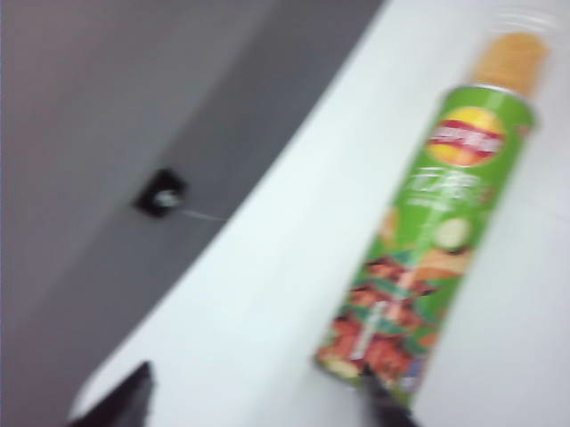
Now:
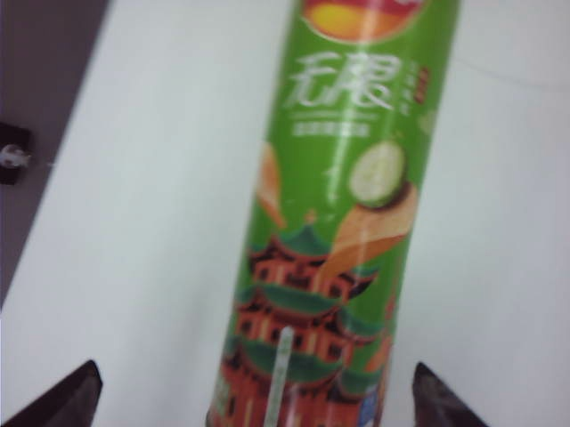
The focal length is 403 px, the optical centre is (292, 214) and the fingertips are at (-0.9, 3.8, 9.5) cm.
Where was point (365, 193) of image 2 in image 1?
[443, 241]
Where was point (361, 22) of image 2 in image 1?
[458, 155]
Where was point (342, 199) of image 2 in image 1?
[429, 241]
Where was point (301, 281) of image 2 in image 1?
[395, 278]
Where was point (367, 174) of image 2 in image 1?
[446, 232]
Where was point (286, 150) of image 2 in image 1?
[402, 210]
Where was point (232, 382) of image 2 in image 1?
[341, 328]
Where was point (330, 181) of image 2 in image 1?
[424, 230]
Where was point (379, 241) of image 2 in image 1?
[445, 270]
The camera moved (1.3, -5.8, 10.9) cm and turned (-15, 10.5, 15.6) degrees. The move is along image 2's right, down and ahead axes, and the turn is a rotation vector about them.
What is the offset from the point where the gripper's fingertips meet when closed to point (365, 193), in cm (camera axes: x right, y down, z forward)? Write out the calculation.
Same point in image 1: (443, 241)
Lens distortion: small
With the camera's turn undone = (443, 241) rotated by (15, -10.5, -15.6) degrees = (354, 105)
Shift in y = 105 - 193 = -88 px
Pixels from centre = 105 - 214 = -109 px
Depth = (focal length × move down - pixels from centre × move ahead) / shift = (403 × (-5.8) - (-109) × 10.9) / (-88) = (-2337.4 - (-1188.1)) / (-88) = -1149.3 / (-88) = 13.1 cm
Right of the camera = (x - centre x) × depth / focal length = (365 - 292) × 13.1 / 403 = 2.4 cm
Down from the camera = (y - centre y) × depth / focal length = (193 - 214) × 13.1 / 403 = -0.7 cm
From the fingertips = (right, down, depth) - fingertips = (2.4, -0.7, 13.1) - (-0.9, 3.8, 9.5) = (3.3, -4.5, 3.6) cm
If I closed now, would that point be between the fingertips? no
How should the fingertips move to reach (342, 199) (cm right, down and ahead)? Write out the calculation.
Same point in image 1: (429, 241)
Lens distortion: small
With the camera's turn undone = (429, 241) rotated by (15, -10.5, -15.6) degrees = (342, 109)
Shift in y = 109 - 199 = -90 px
Pixels from centre = 109 - 214 = -105 px
Depth = (focal length × move down - pixels from centre × move ahead) / shift = (403 × (-5.8) - (-105) × 10.9) / (-90) = (-2337.4 - (-1144.5)) / (-90) = -1192.9 / (-90) = 13.3 cm
Right of the camera = (x - centre x) × depth / focal length = (342 - 292) × 13.3 / 403 = 1.7 cm
Down from the camera = (y - centre y) × depth / focal length = (199 - 214) × 13.3 / 403 = -0.5 cm
From the fingertips = (right, down, depth) - fingertips = (1.7, -0.5, 13.3) - (-0.9, 3.8, 9.5) = (2.6, -4.3, 3.8) cm
If I closed now, would that point be between the fingertips? no
